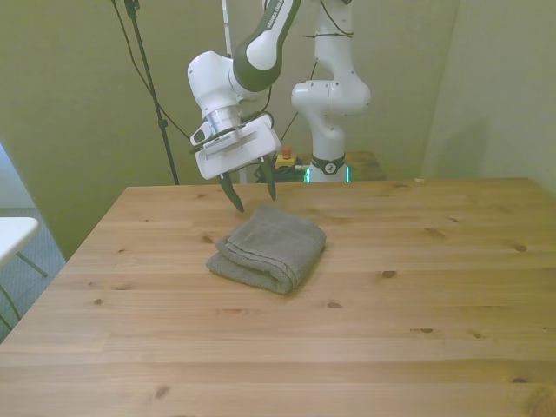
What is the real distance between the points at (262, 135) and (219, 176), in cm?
14.5
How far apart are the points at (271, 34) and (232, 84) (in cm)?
13.2
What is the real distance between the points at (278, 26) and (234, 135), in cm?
23.9
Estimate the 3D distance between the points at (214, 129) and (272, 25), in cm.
24.3
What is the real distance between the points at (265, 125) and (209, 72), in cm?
16.2
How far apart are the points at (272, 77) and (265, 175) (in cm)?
20.2
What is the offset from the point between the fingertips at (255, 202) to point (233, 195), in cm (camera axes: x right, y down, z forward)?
-5.3, -1.8, 0.2
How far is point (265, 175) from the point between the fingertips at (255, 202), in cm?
7.3
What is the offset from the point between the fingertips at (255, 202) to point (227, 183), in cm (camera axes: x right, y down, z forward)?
-6.6, -4.4, 0.0
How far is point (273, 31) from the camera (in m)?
0.694
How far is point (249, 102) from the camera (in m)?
0.794
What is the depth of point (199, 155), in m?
0.787
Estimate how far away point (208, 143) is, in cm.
76.6
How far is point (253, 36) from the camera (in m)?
0.680
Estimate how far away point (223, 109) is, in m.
0.730
